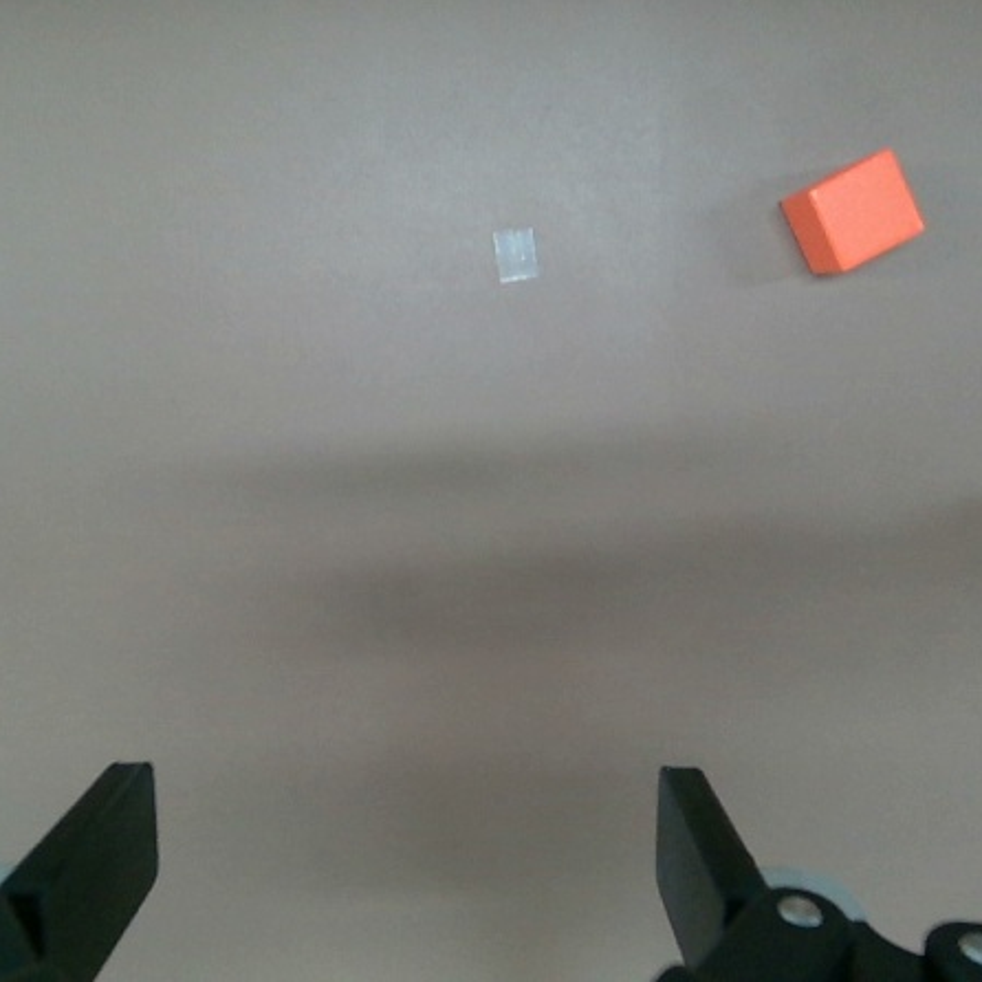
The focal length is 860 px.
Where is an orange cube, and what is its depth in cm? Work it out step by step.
Pixel: (848, 216)
Edges: (834, 175), (875, 256)
Span in the image = √((875 − 834)² + (256 − 175)²) = 91 px
Physical span ≈ 5.0 cm
Distance from the camera = focal length × physical span ÷ span in the image = 860 × 5.0 ÷ 91 = 47.3 cm
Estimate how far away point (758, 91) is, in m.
0.50
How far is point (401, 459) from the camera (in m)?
0.55
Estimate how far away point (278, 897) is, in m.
0.61
